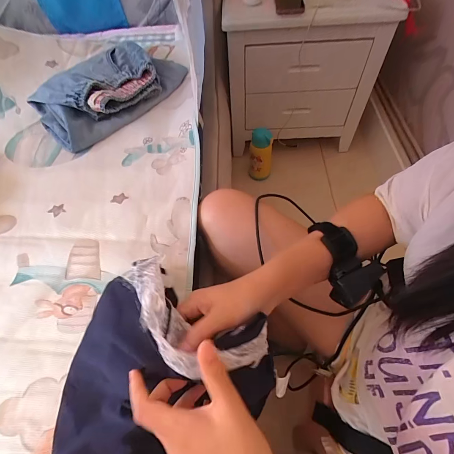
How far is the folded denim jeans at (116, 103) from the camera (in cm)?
62.3
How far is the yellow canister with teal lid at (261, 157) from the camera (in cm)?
103.3
